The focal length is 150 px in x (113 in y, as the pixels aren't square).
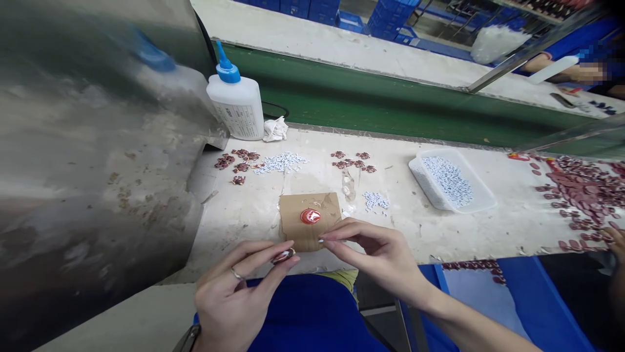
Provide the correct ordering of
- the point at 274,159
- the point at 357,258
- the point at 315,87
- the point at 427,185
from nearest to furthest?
the point at 357,258 < the point at 274,159 < the point at 427,185 < the point at 315,87

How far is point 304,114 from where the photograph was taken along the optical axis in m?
0.43

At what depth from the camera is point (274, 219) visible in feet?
0.98

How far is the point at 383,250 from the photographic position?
16.6cm

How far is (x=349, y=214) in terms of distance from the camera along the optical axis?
0.33 meters

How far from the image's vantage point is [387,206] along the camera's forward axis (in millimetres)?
358

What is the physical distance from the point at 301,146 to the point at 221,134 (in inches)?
6.85

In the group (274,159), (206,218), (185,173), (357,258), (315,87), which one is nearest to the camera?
(357,258)

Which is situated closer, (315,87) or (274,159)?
(274,159)

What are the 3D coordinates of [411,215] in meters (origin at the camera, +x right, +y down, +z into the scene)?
(0.248, 0.124, 0.365)

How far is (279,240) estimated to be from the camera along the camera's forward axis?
0.927ft

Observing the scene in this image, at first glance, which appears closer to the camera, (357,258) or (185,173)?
(357,258)

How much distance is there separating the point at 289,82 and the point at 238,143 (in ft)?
1.05

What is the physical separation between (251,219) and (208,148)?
22.1 centimetres

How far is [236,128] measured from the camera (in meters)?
0.30

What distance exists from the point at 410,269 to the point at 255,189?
0.935 feet

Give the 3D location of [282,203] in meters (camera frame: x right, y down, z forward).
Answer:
(-0.055, 0.072, 0.312)

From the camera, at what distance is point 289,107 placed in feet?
1.43

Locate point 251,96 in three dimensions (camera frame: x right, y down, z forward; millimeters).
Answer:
(-87, -160, 227)

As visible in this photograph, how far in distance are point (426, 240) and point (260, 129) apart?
49.4cm

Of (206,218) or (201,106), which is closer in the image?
(201,106)

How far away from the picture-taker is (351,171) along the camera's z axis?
1.250 feet

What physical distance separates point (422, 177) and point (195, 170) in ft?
1.74
